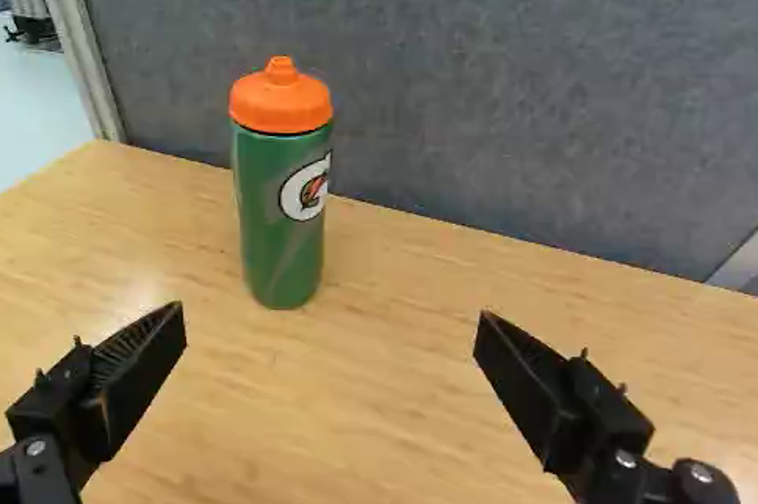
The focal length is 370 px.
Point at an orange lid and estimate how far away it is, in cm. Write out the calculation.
Location: (277, 100)
Opposite edges: (231, 94), (329, 94)
Apparent size = 329 - 231 = 98 px
Actual size: about 6.5 cm
Distance = focal length * actual size / apparent size = 370 * 6.5 / 98 = 24.5 cm
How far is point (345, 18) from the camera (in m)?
0.392
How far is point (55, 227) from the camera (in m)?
0.425
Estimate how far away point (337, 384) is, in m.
0.315
